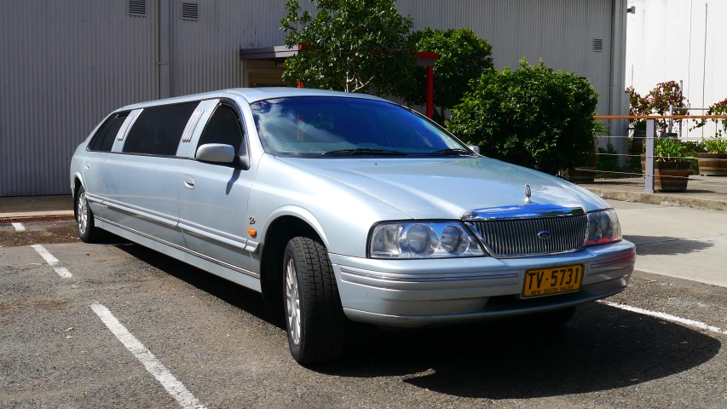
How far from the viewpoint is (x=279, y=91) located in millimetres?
5668

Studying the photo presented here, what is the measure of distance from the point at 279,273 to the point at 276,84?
1166 centimetres

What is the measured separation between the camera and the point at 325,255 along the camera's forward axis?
4.11 metres

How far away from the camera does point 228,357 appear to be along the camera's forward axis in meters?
4.44

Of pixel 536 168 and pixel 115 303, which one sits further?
pixel 536 168

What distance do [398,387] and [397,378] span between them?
0.14 meters

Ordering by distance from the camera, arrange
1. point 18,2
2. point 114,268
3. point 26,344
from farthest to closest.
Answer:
point 18,2 > point 114,268 > point 26,344

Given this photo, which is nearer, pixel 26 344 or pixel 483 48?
pixel 26 344

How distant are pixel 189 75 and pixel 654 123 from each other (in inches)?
328

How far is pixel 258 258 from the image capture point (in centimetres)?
468

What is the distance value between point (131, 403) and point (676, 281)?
4656mm

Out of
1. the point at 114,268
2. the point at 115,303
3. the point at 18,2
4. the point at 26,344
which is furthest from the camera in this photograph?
the point at 18,2

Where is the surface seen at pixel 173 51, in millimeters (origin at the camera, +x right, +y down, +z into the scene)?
(-3522, -2835, 14633)

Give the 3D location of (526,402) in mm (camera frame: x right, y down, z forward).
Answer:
(764, 930, 3705)

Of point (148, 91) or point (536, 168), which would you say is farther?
point (148, 91)

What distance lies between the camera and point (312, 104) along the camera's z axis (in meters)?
5.46

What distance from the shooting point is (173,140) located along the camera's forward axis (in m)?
6.13

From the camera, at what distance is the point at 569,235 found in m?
4.14

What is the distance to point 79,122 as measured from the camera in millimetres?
13961

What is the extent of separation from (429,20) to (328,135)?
43.7ft

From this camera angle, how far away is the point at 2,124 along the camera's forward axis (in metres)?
13.4

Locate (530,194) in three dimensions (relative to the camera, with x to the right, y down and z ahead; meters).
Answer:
(0.89, -0.05, 4.19)

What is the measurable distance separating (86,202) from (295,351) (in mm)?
4889
